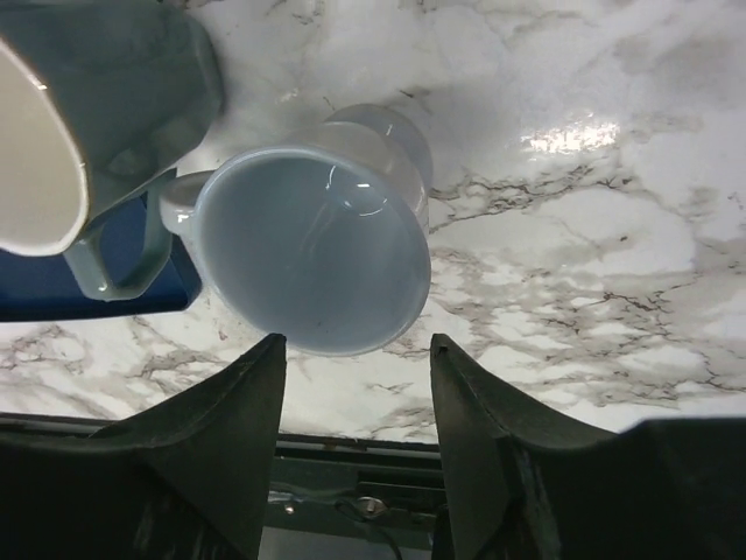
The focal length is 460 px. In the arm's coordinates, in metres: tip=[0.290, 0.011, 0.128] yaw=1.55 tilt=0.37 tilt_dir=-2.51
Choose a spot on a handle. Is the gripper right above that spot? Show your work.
Handle: pixel (84, 257)
Where the gripper would land: (384, 277)
Offset right in the picture ≈ -0.114 m
Offset up in the picture ≈ 0.011 m
Picture right, in the arm's axes = (cos(yaw), sin(yaw)) = (cos(1.55), sin(1.55)) = (0.021, 1.000)
Picture up, in the arm's axes = (-sin(yaw), cos(yaw)) = (-1.000, 0.021)
Move = offset right × picture right + offset up × picture up = -0.114 × (0.021, 1.000) + 0.011 × (-1.000, 0.021) = (-0.013, -0.114) m
Target = tip + move = (0.290, 0.011) + (-0.013, -0.114) = (0.277, -0.103) m
Distance to move = √((-0.013)² + (-0.114)²) = 0.115 m
Lined up (within 0.02 m)? 0.115 ≥ 0.02, so no
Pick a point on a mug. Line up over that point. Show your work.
Mug: pixel (304, 232)
Where the gripper would land: (384, 277)
Offset right in the picture ≈ -0.043 m
Offset up in the picture ≈ 0.002 m
Picture right, in the arm's axes = (cos(yaw), sin(yaw)) = (cos(1.55), sin(1.55)) = (0.021, 1.000)
Picture up, in the arm's axes = (-sin(yaw), cos(yaw)) = (-1.000, 0.021)
Move = offset right × picture right + offset up × picture up = -0.043 × (0.021, 1.000) + 0.002 × (-1.000, 0.021) = (-0.003, -0.043) m
Target = tip + move = (0.290, 0.011) + (-0.003, -0.043) = (0.287, -0.032) m
Distance to move = √((-0.003)² + (-0.043)²) = 0.043 m
Lined up to begin with (within 0.02 m)? 0.043 ≥ 0.02, so no
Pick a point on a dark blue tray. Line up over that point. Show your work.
Dark blue tray: pixel (40, 291)
Where the gripper would land: (384, 277)
Offset right in the picture ≈ -0.287 m
Offset up in the picture ≈ -0.094 m
Picture right, in the arm's axes = (cos(yaw), sin(yaw)) = (cos(1.55), sin(1.55)) = (0.021, 1.000)
Picture up, in the arm's axes = (-sin(yaw), cos(yaw)) = (-1.000, 0.021)
Move = offset right × picture right + offset up × picture up = -0.287 × (0.021, 1.000) + (-0.094) × (-1.000, 0.021) = (0.088, -0.289) m
Target = tip + move = (0.290, 0.011) + (0.088, -0.289) = (0.378, -0.278) m
Distance to move = √(0.088² + (-0.289)²) = 0.302 m
Lined up to begin with (within 0.02 m)? 0.302 ≥ 0.02, so no
